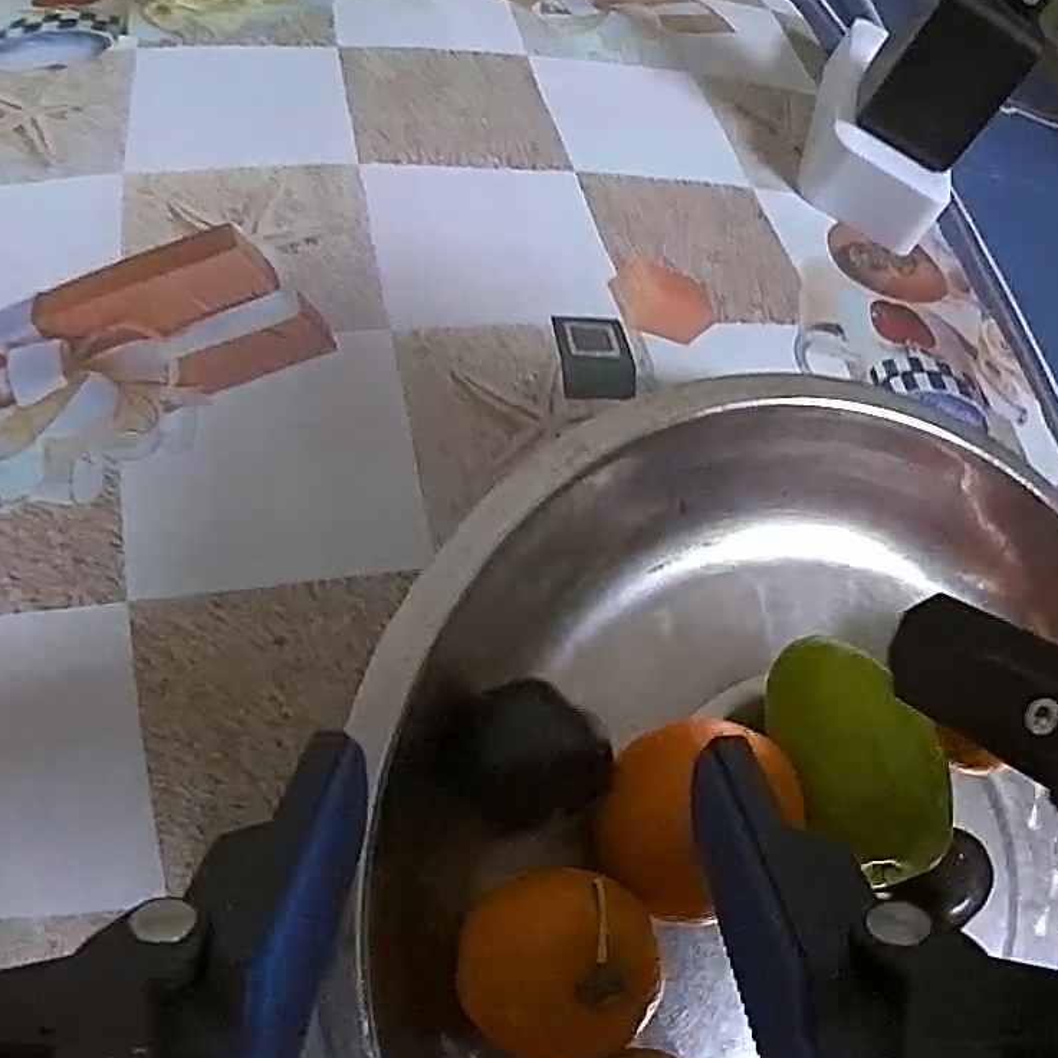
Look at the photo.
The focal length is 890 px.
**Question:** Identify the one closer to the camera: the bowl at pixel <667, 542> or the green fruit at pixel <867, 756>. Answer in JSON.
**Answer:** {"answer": "green fruit"}

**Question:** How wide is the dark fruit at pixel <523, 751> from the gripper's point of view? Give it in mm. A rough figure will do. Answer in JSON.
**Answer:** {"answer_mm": 26}

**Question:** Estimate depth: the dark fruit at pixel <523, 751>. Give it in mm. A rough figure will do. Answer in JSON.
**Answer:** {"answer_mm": 153}

